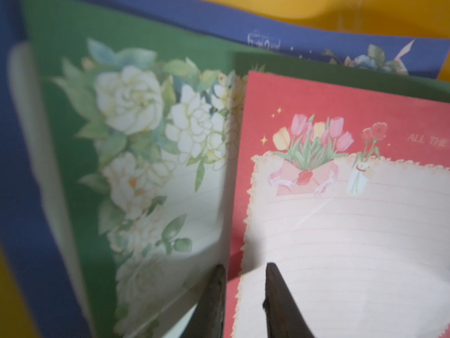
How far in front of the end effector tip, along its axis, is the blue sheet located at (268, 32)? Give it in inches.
It's 0.9 inches.
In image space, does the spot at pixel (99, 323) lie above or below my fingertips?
In the picture, the spot at pixel (99, 323) is below the fingertips.
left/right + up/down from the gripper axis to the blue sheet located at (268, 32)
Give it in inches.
It's 0.3 inches right and 3.7 inches up in the gripper's frame.
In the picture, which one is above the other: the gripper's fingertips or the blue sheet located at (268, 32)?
The blue sheet located at (268, 32) appears above the gripper's fingertips in the picture.
